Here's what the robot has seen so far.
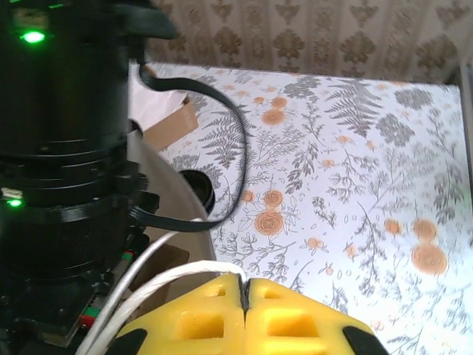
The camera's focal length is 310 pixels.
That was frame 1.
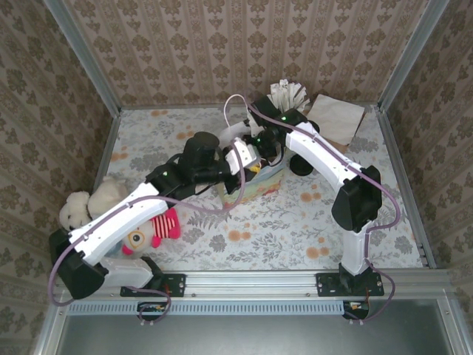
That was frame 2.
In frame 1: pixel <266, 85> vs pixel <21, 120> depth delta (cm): 53
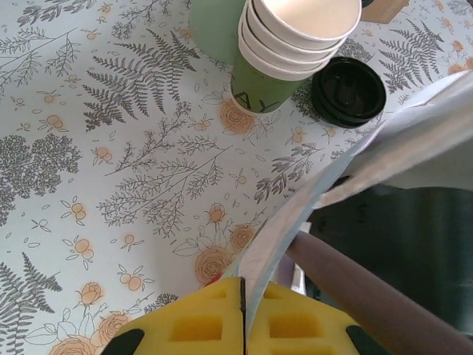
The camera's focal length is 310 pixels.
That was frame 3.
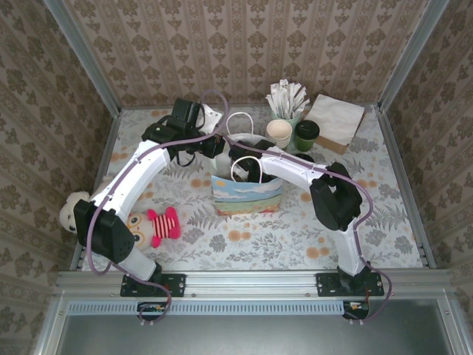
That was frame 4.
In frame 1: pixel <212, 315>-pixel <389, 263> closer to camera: pixel <212, 315>
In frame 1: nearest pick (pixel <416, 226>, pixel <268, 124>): pixel <416, 226>
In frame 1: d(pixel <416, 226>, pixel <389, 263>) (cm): 7
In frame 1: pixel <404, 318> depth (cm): 34
